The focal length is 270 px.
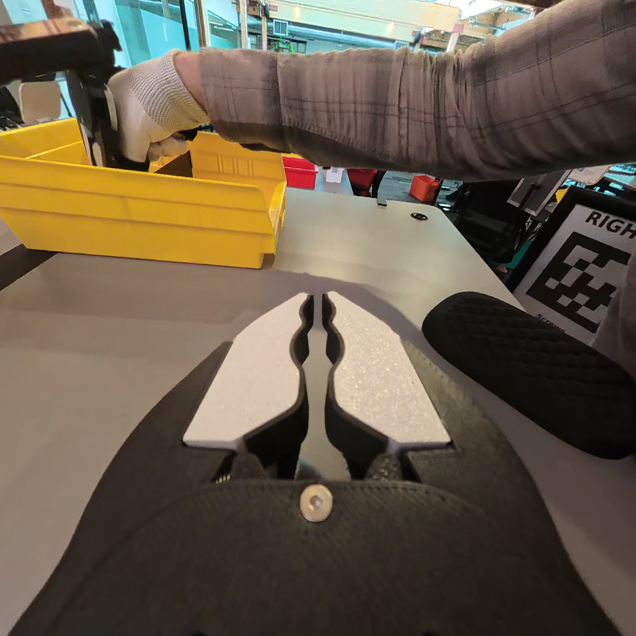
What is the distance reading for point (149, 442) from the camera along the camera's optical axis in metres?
0.063

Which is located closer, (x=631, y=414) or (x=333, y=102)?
(x=631, y=414)

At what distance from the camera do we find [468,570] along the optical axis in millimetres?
41

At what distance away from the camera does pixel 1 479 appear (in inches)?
5.94

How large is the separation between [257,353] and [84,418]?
174mm

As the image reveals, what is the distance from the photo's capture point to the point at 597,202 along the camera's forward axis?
0.469 m

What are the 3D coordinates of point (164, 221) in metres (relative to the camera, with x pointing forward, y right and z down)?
(0.281, -0.162, -0.102)

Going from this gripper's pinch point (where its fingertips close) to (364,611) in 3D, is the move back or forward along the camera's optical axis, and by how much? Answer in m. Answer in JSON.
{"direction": "back", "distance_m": 0.105}

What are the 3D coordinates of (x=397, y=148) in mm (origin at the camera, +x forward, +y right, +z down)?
(292, 88, -186)

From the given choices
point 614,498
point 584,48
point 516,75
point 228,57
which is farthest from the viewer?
point 228,57

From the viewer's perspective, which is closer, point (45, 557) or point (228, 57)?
point (45, 557)

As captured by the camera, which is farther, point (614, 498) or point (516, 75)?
point (516, 75)

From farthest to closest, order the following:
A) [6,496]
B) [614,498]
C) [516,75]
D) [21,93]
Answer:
[21,93] → [516,75] → [614,498] → [6,496]

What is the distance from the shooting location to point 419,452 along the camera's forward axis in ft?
0.201

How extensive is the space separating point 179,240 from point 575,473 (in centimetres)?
40.9

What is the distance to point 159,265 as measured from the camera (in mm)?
316

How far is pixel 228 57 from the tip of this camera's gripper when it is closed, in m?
0.282

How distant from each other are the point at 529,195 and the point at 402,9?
597.0cm

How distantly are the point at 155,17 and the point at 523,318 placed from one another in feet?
25.654

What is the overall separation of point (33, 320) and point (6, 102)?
12.183 feet

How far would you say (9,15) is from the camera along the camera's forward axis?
3.744 metres

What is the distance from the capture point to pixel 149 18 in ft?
15.943

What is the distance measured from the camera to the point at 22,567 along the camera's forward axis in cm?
12.8

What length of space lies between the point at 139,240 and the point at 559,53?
1.392 feet

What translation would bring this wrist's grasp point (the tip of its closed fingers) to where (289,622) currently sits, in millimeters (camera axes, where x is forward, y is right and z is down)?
(-106, -4, 53)

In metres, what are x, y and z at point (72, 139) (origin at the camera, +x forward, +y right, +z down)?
(0.362, -0.333, -0.241)

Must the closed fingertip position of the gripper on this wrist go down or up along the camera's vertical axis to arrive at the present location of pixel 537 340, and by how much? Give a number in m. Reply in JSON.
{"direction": "down", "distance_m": 0.033}
